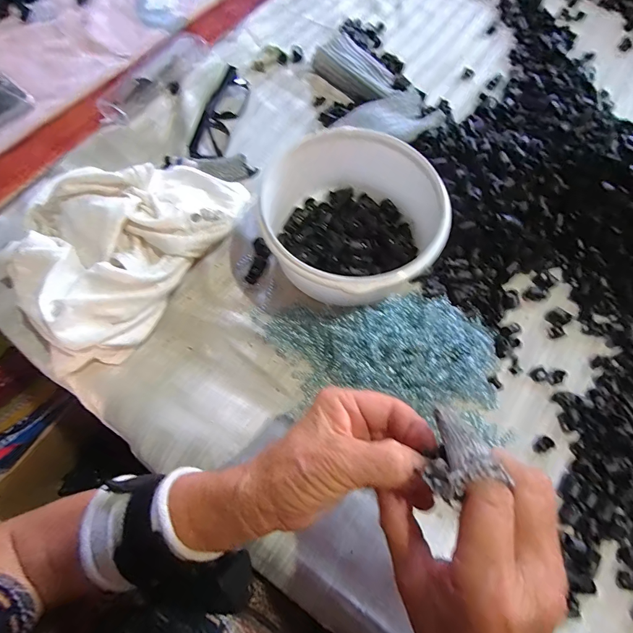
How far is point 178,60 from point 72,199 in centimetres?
25.7

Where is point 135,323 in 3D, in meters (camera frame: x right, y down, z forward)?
(-0.157, 0.006, 0.314)

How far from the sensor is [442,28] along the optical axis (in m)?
0.52

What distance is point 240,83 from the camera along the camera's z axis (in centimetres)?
46.5

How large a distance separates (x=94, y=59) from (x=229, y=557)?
2.113ft

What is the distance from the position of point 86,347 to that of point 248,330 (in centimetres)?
13.4

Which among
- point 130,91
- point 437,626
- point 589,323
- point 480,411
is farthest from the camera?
point 130,91

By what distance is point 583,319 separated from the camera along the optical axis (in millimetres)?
351

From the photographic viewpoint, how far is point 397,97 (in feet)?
1.39

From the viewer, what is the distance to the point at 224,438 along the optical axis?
0.30m

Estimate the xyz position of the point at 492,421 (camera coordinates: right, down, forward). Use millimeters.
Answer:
(156, 93, 316)

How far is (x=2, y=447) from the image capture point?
2.148 feet

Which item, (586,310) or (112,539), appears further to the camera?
(586,310)

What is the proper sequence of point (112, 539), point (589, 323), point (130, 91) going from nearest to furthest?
1. point (112, 539)
2. point (589, 323)
3. point (130, 91)

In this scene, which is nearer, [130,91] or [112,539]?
[112,539]

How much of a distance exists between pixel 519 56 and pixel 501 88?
0.07 meters

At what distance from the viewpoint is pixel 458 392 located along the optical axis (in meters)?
0.32

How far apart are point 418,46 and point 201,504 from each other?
611 millimetres

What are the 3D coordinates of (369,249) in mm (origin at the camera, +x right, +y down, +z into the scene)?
(50, -63, 340)

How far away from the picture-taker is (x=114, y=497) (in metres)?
0.24

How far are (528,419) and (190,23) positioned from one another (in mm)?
669

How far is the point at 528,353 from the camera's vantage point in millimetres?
339

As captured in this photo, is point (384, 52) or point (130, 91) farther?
point (384, 52)
